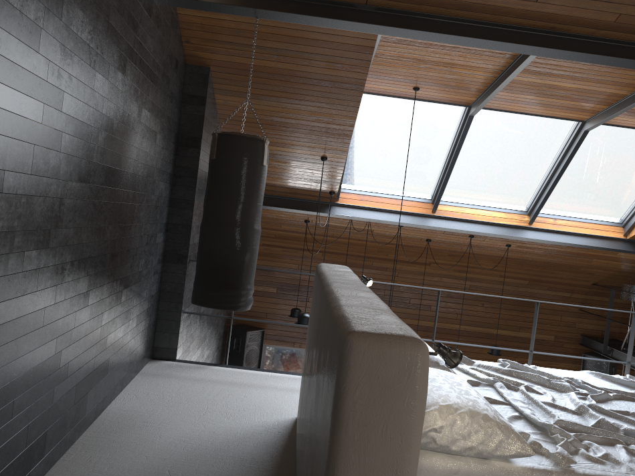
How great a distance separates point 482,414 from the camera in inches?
84.7

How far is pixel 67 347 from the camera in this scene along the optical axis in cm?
302

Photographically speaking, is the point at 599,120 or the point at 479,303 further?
the point at 479,303

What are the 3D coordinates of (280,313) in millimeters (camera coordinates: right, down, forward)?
(-631, 1267, 9994)

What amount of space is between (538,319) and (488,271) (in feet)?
4.44

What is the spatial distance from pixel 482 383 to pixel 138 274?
2559 mm

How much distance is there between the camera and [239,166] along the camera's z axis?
13.7ft

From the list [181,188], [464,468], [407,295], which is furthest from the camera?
[407,295]

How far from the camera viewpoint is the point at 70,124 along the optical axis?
2.69 metres

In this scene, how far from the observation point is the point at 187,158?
526 cm

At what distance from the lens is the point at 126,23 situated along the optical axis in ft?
11.0

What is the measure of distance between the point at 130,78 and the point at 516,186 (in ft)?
18.2

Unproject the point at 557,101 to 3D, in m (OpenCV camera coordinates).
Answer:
(2.50, -1.42, 6.16)

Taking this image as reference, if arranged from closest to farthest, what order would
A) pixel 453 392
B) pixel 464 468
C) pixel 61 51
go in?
pixel 464 468 < pixel 453 392 < pixel 61 51

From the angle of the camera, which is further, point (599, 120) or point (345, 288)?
point (599, 120)

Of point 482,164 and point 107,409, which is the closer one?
point 107,409

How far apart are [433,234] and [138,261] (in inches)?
200

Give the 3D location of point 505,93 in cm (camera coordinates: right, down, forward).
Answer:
(193, -149, 609)

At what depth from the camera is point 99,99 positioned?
9.96 feet

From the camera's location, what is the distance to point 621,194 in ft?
25.0

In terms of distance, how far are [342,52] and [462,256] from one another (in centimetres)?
439

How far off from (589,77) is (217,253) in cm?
380

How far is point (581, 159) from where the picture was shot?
722 centimetres
